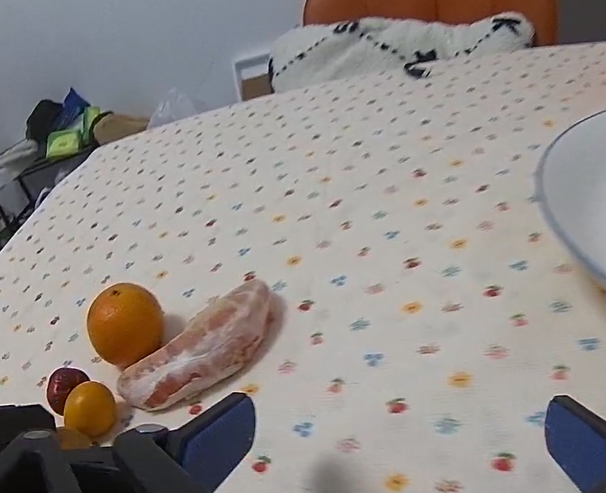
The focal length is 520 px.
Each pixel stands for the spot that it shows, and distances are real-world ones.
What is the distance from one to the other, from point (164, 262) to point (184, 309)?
0.187ft

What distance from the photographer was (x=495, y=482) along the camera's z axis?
0.15 metres

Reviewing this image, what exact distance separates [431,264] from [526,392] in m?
0.09

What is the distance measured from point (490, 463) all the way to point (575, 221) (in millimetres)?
114

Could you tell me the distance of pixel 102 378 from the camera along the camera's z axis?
0.824ft

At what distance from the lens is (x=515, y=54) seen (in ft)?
1.57

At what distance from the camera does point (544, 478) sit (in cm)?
14.3

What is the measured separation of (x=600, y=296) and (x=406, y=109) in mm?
261

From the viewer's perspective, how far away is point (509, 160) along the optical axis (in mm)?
305

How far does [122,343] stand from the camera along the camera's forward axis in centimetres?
24.0

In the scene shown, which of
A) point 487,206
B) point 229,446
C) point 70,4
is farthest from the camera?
point 70,4

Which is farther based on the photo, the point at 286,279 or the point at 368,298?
the point at 286,279

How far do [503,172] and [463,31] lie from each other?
59.2cm

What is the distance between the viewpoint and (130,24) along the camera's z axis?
1.67 m

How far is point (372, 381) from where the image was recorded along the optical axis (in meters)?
0.20

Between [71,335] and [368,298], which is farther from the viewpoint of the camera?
[71,335]

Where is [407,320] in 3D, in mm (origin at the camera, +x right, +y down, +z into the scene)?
(45, 32, 221)

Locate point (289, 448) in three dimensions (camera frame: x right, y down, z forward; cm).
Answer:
(-0.7, 7.5, 18.6)

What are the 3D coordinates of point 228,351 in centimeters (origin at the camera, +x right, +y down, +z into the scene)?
(-3.3, 4.5, 22.1)

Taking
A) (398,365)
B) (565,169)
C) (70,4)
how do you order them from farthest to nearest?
(70,4) > (565,169) > (398,365)

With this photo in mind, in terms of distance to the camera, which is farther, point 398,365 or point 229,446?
point 398,365

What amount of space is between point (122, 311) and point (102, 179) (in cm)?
29.6

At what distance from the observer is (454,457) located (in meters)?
0.16
